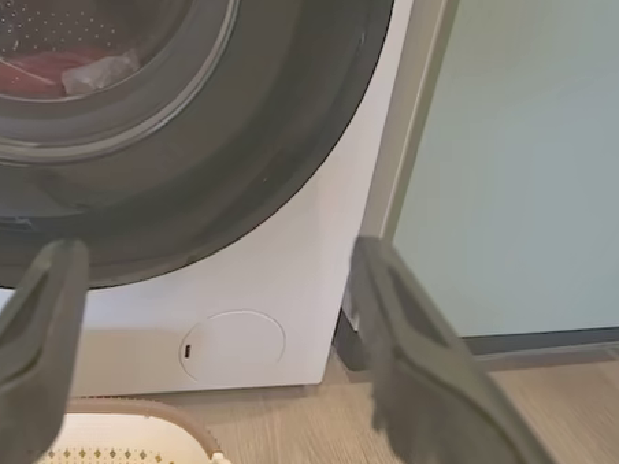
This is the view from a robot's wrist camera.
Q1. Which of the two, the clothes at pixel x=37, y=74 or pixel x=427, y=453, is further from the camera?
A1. The clothes at pixel x=37, y=74

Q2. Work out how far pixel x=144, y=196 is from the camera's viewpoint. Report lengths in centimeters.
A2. About 54.7 cm

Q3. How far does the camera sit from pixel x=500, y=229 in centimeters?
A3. About 74.2 cm

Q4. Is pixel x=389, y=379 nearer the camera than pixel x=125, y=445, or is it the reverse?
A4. Pixel x=389, y=379

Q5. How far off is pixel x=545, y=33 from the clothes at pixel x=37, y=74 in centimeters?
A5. About 44.1 cm

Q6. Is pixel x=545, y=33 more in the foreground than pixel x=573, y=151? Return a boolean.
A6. True

